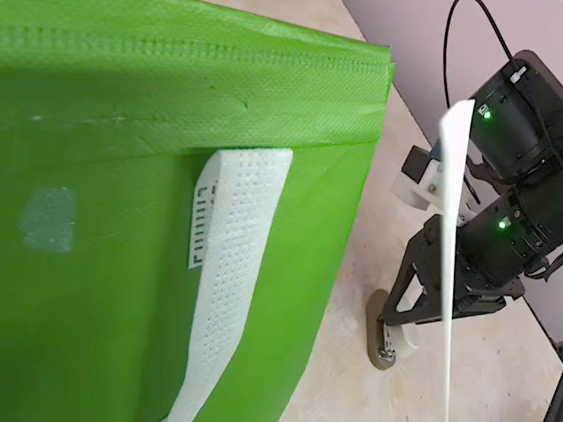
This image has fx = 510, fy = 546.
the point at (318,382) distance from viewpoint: 40.1 centimetres
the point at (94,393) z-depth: 15.7 centimetres
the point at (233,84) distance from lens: 14.5 centimetres
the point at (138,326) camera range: 16.0 centimetres
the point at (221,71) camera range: 14.1 centimetres
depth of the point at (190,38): 13.3 centimetres
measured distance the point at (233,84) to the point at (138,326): 6.9 centimetres
